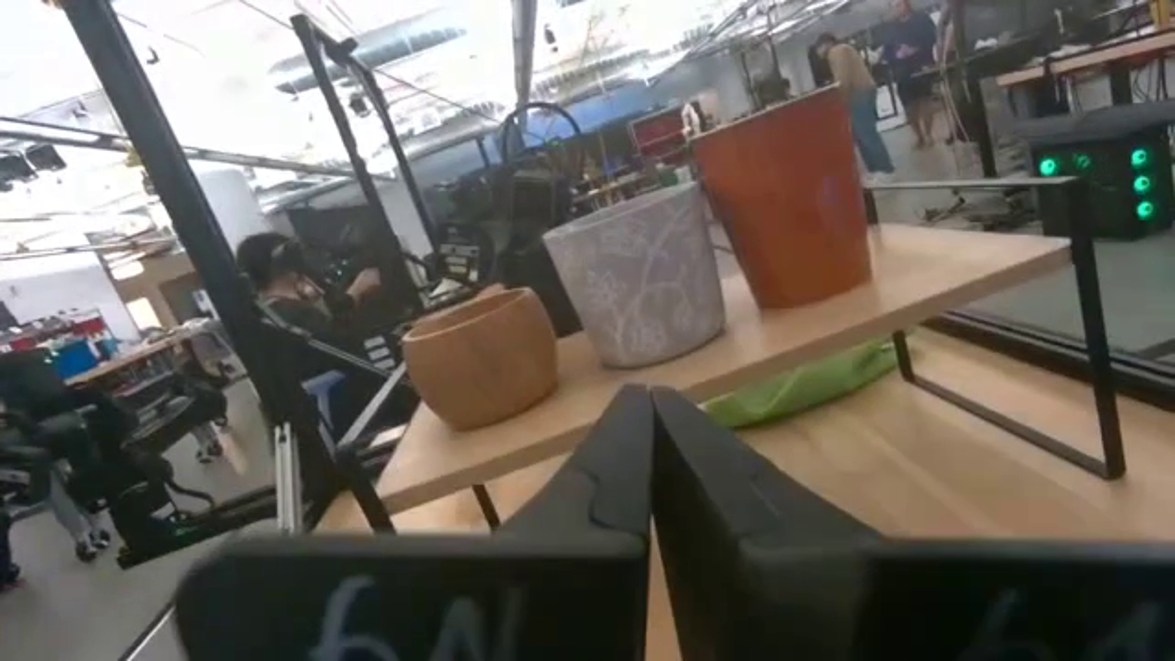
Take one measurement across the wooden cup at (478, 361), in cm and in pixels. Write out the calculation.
Physical size ≈ 8.7 cm
Endpoints: (418, 389), (552, 329)
Size in the image = √((552 - 418)² + (389 - 329)²) = 147 px
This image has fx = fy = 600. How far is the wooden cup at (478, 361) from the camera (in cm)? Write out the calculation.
Depth = focal length · physical size / size in the image = 600 · 8.7 / 147 = 35.5 cm
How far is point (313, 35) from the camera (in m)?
2.04
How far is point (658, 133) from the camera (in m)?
4.23
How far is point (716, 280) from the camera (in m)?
0.37
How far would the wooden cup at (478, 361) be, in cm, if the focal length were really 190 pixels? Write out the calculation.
Depth = focal length · physical size / size in the image = 190 · 8.7 / 147 = 11.2 cm
